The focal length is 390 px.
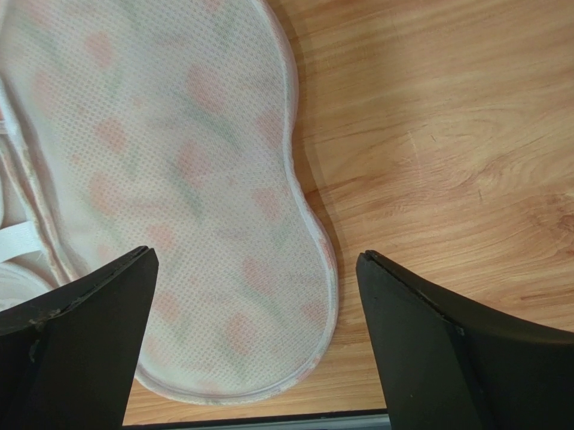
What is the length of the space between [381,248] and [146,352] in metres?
0.196

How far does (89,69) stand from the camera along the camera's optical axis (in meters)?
0.226

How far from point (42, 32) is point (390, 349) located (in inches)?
10.20

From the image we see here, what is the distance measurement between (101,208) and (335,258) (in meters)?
0.162

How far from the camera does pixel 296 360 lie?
0.899 feet

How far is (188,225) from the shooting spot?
25.2 centimetres

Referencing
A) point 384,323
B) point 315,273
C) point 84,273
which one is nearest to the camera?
point 384,323

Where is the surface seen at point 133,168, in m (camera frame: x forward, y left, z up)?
(0.244, 0.101, 0.030)

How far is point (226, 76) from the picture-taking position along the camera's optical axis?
8.50 inches

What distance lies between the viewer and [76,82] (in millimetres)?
231

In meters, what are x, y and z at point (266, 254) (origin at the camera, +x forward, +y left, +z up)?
(0.250, 0.013, -0.025)

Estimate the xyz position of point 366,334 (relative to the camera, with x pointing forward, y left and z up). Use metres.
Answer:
(0.259, -0.052, -0.079)

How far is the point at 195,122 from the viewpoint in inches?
8.98

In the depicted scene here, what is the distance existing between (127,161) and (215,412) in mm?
212

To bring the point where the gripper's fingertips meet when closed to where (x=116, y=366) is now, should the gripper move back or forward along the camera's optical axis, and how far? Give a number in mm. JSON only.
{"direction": "back", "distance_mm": 40}

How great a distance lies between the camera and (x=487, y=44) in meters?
0.193

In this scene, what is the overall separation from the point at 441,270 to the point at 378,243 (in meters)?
0.040

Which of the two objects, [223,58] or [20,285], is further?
[20,285]

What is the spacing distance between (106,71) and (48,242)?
0.446ft

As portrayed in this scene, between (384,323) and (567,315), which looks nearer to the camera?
(384,323)

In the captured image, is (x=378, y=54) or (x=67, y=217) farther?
(x=67, y=217)

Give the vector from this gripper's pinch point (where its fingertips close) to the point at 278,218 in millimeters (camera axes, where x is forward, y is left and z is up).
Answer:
(91, -7, 14)

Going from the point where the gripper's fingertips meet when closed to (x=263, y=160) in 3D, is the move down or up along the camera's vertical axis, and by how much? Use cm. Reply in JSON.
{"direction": "up", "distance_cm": 4.9}

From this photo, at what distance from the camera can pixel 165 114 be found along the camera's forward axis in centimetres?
22.9

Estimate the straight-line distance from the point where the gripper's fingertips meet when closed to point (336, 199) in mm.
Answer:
95

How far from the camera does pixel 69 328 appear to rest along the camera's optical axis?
0.081 metres

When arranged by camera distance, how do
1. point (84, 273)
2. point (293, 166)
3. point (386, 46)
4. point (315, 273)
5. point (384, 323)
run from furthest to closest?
point (84, 273)
point (315, 273)
point (293, 166)
point (386, 46)
point (384, 323)
